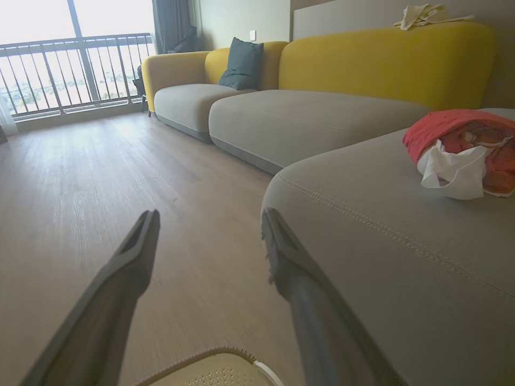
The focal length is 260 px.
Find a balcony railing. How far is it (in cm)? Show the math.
Pixel: (60, 75)
Edge pixels: (67, 39), (73, 108)
Apparent span = √((73 − 67)² + (108 − 39)²) = 69 px
Actual span ≈ 75.4 cm
Distance = focal length × actual span / apparent span = 260 × 75.4 / 69 = 284.1 cm
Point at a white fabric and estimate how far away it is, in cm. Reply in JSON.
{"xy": [427, 14], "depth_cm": 111.9}
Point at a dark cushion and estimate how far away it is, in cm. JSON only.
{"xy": [241, 76], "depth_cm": 192.0}
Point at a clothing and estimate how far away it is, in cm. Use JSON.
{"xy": [455, 138], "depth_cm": 42.8}
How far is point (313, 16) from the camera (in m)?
1.749
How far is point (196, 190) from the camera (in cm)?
129.9
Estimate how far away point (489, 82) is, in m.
1.075
